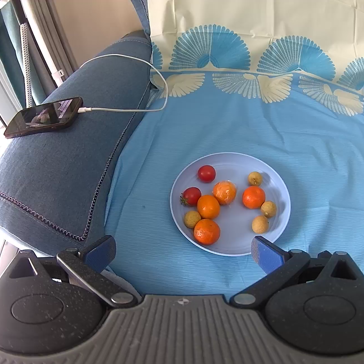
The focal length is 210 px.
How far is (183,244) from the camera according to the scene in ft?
1.010

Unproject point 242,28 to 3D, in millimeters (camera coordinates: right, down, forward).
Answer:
(187, -479, 498)

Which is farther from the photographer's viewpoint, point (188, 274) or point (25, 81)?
point (25, 81)

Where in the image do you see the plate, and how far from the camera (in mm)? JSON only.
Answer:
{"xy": [279, 223], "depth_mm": 294}

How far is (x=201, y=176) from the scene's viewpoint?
364 millimetres

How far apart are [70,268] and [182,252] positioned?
24.3 centimetres

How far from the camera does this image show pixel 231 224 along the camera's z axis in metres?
0.317

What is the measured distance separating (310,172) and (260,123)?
17.1 centimetres

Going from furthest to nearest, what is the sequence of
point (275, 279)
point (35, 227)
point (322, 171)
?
1. point (322, 171)
2. point (35, 227)
3. point (275, 279)

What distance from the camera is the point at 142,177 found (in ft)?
1.311

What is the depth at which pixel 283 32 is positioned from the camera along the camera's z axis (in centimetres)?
47.4

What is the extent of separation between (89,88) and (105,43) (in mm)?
611

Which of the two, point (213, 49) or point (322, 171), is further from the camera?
point (213, 49)

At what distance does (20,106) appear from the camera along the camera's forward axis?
28.10 inches

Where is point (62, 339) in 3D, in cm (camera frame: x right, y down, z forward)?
(-3.1, 4.1, 3.6)

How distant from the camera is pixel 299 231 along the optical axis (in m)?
0.292

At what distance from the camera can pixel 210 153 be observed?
416mm

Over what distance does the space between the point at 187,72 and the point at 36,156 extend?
537 millimetres
